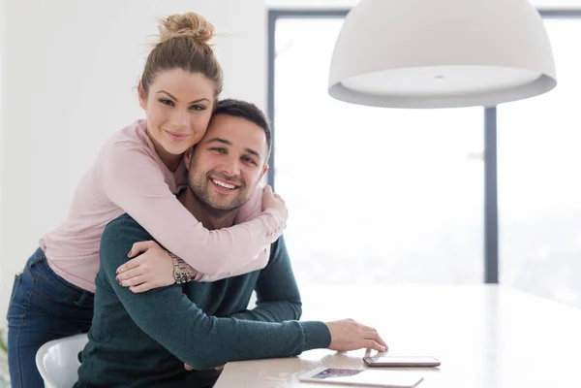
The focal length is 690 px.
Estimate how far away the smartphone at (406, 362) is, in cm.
142.5
